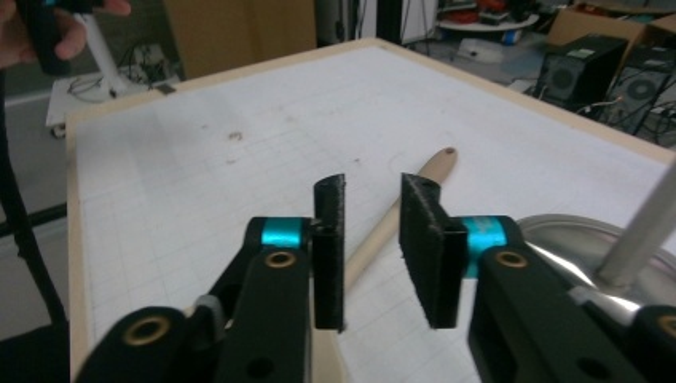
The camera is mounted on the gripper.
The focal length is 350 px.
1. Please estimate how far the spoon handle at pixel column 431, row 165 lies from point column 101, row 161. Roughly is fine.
approximately 36 cm
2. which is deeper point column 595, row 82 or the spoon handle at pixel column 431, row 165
point column 595, row 82
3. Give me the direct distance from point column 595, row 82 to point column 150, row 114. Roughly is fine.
approximately 170 cm
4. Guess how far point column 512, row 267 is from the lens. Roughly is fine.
approximately 6 cm
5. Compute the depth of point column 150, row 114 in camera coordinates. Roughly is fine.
approximately 48 cm
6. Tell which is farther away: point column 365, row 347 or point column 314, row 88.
point column 314, row 88
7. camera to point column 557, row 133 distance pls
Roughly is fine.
approximately 38 cm
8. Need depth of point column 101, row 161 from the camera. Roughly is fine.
approximately 39 cm
